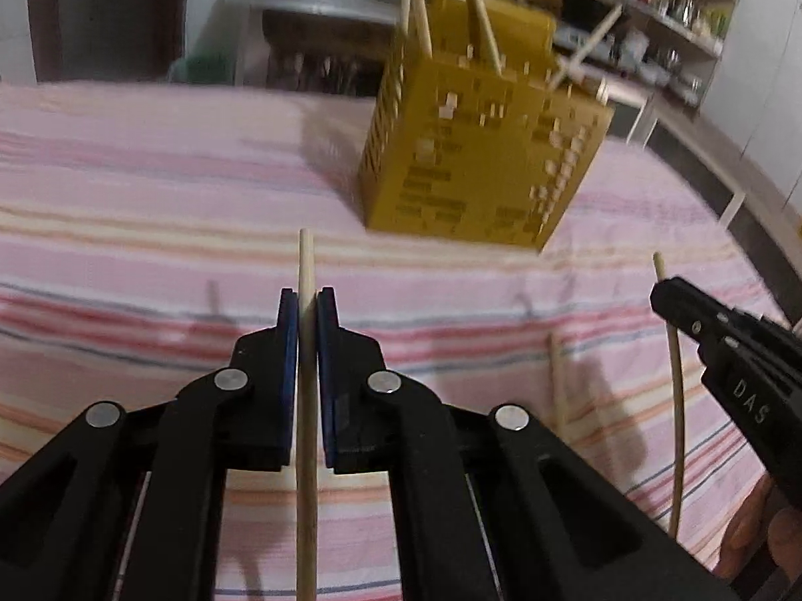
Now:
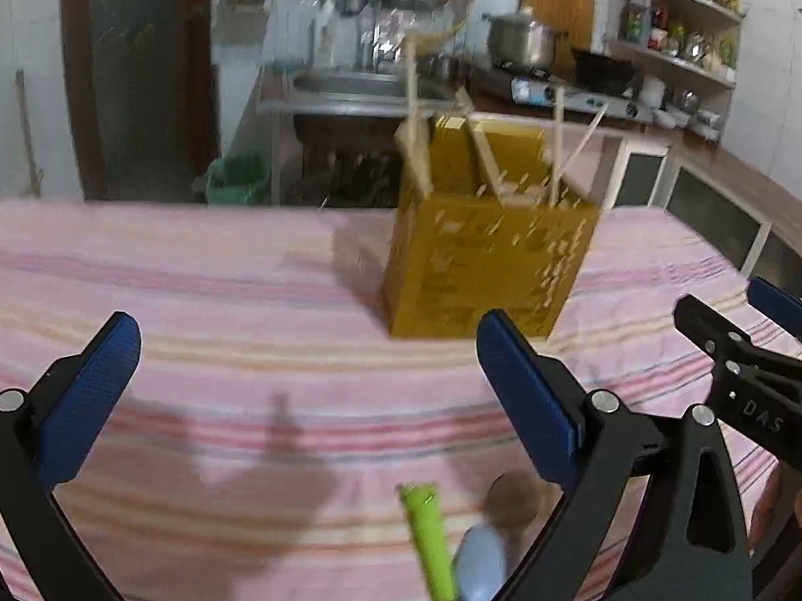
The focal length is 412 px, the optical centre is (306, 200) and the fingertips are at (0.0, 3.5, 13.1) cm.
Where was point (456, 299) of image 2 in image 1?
[447, 189]
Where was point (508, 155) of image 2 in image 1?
[510, 41]
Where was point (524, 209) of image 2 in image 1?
[536, 89]
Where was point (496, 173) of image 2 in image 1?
[497, 55]
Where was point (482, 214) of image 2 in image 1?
[488, 86]
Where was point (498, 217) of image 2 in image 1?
[505, 93]
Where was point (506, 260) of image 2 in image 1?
[508, 148]
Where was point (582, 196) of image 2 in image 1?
[592, 92]
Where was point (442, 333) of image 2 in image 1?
[428, 229]
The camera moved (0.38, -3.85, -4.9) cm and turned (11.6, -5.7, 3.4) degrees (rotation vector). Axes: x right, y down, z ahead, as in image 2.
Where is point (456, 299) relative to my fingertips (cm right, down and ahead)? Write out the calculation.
Match in image 1: (447, 189)
Lens distortion: too large to triangulate
Depth by eye ≈ 29.3 cm
Right of the camera ≈ 11.4 cm
Down from the camera ≈ 7.6 cm
Offset = (right, down, depth) - fingertips = (11.4, 7.6, 29.3) - (0.0, 3.5, 13.1) = (11.4, 4.1, 16.2) cm
Between the fingers? no
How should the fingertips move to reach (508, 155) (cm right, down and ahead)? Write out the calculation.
Match in image 1: (510, 41)
Lens distortion: too large to triangulate
Depth by eye ≈ 31.7 cm
Right of the camera ≈ 17.1 cm
Down from the camera ≈ -3.8 cm
Offset = (right, down, depth) - fingertips = (17.1, -3.8, 31.7) - (0.0, 3.5, 13.1) = (17.1, -7.3, 18.6) cm
Between the fingers? no
